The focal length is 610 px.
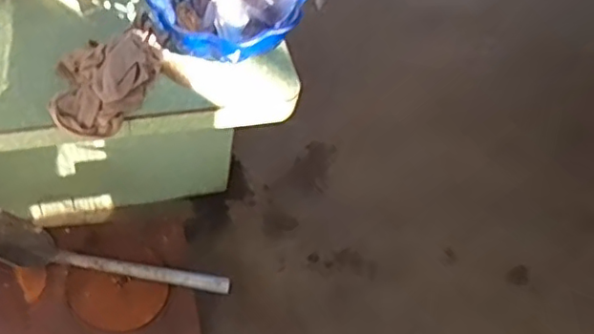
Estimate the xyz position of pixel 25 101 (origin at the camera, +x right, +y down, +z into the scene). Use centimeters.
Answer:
(-43.7, -10.9, 93.4)

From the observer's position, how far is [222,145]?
1.697 metres

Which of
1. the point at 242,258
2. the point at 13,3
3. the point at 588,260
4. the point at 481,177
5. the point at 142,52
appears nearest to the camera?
the point at 142,52

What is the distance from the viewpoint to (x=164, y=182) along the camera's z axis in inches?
67.20

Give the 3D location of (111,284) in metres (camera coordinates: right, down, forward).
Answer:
(-0.339, 0.216, 1.070)

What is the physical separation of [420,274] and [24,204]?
1.076 metres

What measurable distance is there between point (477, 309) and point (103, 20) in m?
1.183

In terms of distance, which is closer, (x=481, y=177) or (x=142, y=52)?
(x=142, y=52)

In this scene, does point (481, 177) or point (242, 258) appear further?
point (481, 177)

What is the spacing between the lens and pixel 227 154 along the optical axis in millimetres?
1702

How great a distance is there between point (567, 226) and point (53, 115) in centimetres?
143.0

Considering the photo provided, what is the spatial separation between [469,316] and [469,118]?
68.6cm

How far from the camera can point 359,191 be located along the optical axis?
1977mm

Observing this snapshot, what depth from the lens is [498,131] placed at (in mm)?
2102

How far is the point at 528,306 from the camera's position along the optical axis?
67.58 inches

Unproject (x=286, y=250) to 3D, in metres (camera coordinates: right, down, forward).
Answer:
(-0.038, 0.224, 1.656)

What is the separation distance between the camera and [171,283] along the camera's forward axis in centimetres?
110.2

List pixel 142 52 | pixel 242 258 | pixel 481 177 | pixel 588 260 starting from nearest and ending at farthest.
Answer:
1. pixel 142 52
2. pixel 242 258
3. pixel 588 260
4. pixel 481 177

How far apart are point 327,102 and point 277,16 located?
915 millimetres

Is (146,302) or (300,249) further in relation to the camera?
(300,249)

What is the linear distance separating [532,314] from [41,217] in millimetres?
1280

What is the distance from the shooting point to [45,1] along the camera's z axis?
110.4 cm

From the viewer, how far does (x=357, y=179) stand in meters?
1.978
